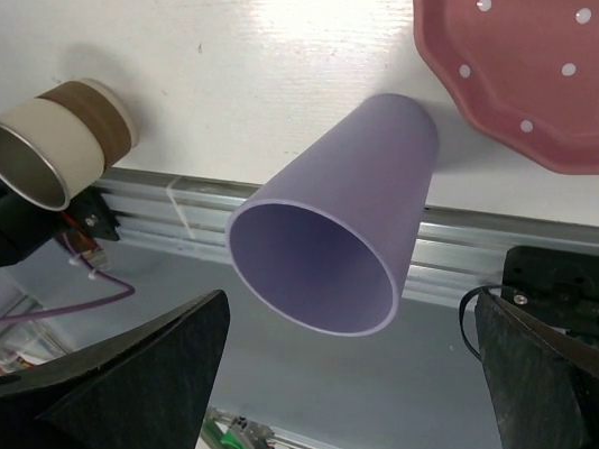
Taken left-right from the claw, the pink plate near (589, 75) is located 4.5 inches right.
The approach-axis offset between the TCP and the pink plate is 4.7 inches.
